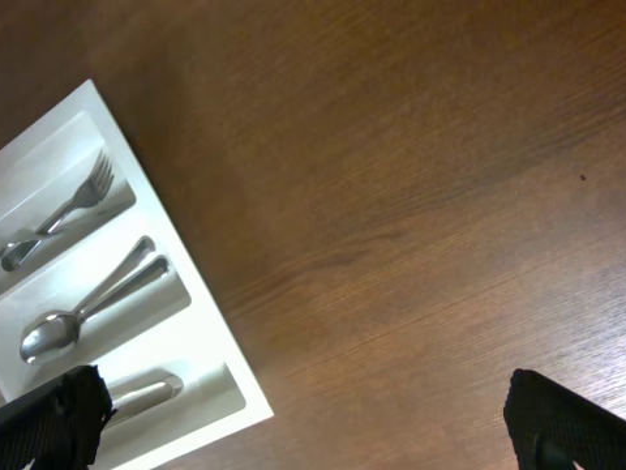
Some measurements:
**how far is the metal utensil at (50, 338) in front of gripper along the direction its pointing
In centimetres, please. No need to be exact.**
28

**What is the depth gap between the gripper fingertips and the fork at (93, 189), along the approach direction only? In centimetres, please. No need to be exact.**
33

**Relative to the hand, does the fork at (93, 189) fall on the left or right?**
left

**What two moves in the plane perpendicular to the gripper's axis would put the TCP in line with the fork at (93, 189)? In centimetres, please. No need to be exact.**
21 to the left; 7 down

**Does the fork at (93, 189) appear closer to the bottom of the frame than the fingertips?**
no

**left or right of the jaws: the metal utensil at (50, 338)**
left

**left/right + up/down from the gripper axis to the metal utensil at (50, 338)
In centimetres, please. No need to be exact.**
27 to the left; 21 down

